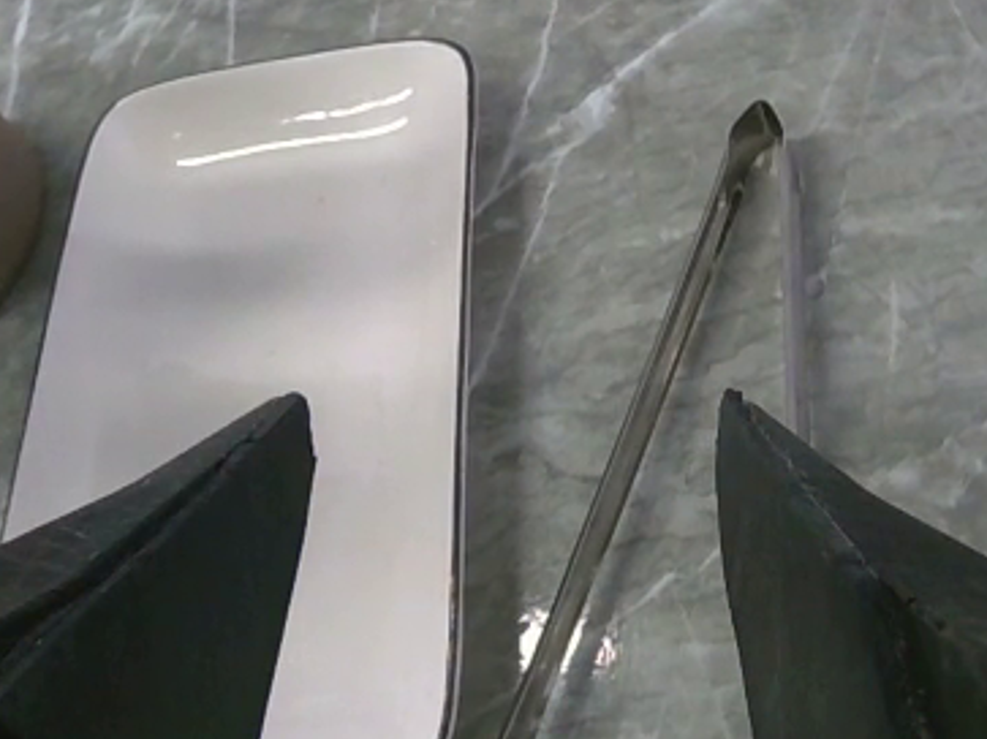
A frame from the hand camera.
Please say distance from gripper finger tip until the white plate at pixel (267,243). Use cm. 25.8
